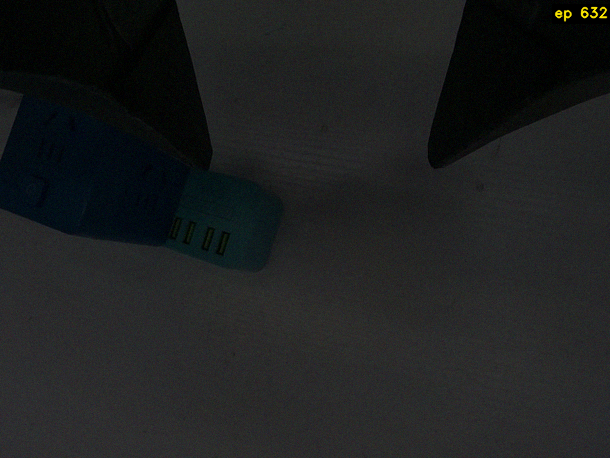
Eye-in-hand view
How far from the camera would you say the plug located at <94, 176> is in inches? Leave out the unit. 6.0
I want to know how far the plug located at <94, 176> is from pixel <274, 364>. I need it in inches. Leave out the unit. 5.2
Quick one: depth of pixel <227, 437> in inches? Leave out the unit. 8.3
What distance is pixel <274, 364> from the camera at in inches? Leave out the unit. 8.2
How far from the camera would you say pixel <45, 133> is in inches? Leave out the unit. 6.4
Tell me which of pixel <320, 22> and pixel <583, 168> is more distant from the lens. pixel <320, 22>
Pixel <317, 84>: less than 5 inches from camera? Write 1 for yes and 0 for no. 0
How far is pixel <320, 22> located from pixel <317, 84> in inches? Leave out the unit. 1.7
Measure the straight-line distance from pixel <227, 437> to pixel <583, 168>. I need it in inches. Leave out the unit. 9.3
